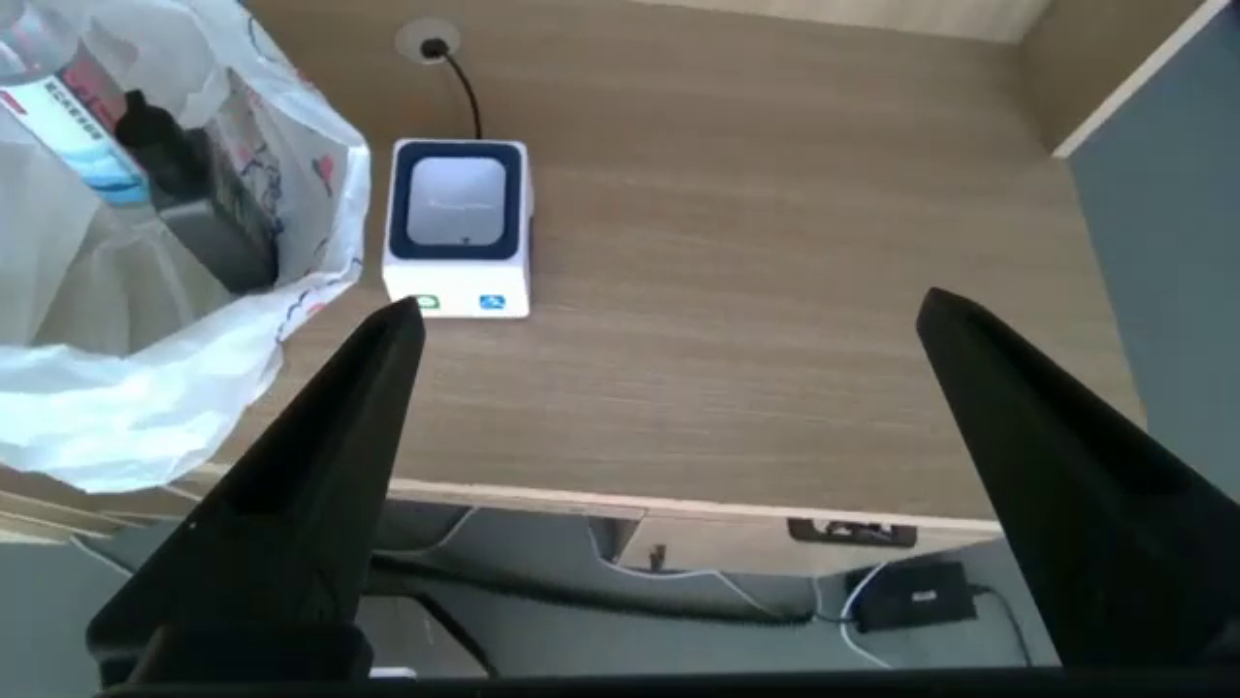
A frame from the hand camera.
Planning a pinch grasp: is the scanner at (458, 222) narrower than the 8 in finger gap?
yes
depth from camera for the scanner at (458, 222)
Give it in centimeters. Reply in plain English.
In this image, the depth of the scanner at (458, 222) is roughly 43.3 cm.
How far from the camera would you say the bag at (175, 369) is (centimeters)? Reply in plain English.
The bag at (175, 369) sits 35.3 cm from the camera.
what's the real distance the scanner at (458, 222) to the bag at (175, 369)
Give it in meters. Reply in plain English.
distance from the scanner at (458, 222) to the bag at (175, 369) is roughly 0.190 m
